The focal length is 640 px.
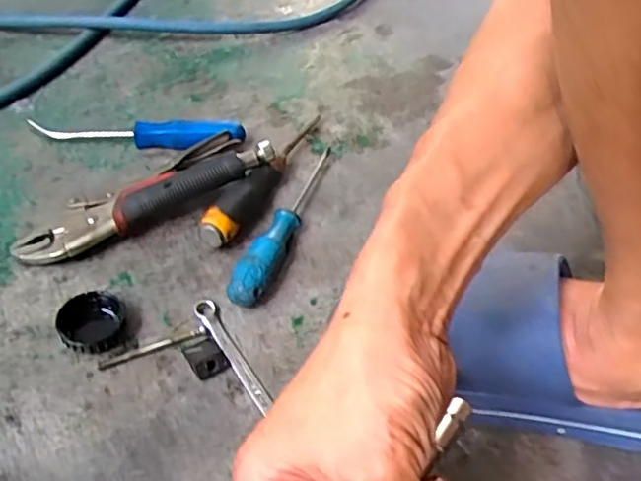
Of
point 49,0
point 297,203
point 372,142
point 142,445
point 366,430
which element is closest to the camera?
point 366,430

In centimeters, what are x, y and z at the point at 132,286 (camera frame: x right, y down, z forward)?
(-14.2, 3.5, 48.1)

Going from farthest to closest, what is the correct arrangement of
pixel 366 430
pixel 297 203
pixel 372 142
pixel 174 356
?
pixel 372 142, pixel 297 203, pixel 174 356, pixel 366 430

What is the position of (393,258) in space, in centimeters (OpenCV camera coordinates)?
(3.1, 0.8, 26.6)

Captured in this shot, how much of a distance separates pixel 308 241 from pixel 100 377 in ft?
0.635

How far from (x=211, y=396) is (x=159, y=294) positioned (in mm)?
96

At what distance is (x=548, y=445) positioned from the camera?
41.8 cm

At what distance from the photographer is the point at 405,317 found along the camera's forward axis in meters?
0.256

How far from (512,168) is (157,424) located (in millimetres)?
271

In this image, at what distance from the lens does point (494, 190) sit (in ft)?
0.968

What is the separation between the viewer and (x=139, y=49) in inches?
27.83

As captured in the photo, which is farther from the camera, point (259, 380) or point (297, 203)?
point (297, 203)

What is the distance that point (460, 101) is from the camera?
306 millimetres

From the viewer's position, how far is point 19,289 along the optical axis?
47.2cm

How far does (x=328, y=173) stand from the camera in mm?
585

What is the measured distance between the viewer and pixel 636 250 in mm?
301

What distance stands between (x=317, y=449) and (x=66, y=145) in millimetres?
447

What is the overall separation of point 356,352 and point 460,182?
0.318ft

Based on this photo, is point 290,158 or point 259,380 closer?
point 259,380

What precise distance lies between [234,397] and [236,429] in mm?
23

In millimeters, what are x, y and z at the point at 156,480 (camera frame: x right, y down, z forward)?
(-99, 145, 385)

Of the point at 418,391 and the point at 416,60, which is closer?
the point at 418,391

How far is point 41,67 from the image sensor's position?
0.661m
